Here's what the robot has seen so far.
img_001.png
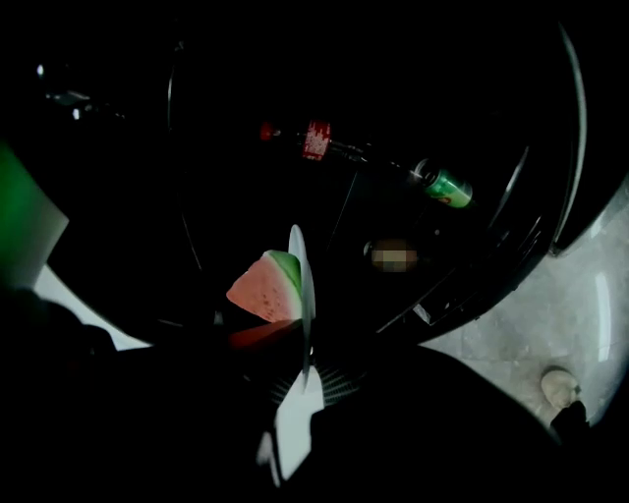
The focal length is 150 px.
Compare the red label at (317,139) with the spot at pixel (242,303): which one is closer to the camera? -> spot at pixel (242,303)
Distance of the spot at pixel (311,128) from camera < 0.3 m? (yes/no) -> Yes.
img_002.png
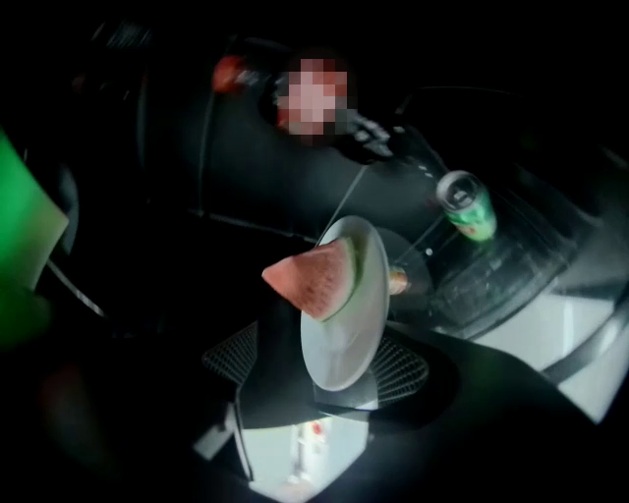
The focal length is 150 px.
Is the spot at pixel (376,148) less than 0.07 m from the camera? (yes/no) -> No.
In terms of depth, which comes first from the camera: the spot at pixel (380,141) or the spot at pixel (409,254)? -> spot at pixel (380,141)
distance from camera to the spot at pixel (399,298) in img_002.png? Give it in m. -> 0.277
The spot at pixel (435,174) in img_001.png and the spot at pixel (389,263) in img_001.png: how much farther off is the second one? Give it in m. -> 0.144
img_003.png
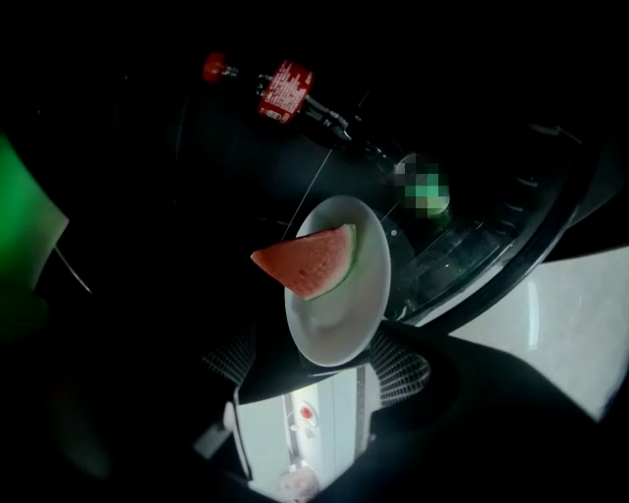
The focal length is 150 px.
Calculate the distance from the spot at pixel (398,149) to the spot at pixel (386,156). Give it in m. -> 0.018
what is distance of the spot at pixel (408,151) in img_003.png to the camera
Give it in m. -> 0.154
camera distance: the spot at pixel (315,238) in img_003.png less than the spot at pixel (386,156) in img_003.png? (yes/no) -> Yes.
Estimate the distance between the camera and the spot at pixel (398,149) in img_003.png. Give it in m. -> 0.155
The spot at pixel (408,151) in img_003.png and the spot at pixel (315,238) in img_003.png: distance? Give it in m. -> 0.186
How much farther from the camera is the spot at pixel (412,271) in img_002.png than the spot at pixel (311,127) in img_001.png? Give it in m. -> 0.133
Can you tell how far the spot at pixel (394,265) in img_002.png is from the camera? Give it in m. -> 0.270
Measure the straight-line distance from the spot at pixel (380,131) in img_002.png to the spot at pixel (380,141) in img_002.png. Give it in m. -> 0.009
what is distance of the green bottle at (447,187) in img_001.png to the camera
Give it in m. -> 0.164
